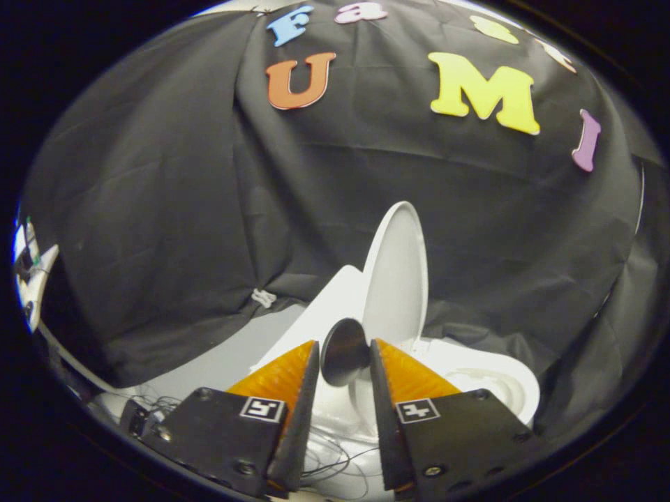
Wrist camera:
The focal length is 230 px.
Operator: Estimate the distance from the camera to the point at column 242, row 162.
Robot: 0.977 m
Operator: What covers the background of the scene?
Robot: A wrinkled black sheet with colourful letters on it covers most of the background.
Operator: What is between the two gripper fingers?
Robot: A dark, rounded knob is between the two gripper fingers.
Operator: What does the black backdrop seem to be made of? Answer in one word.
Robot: Fabric
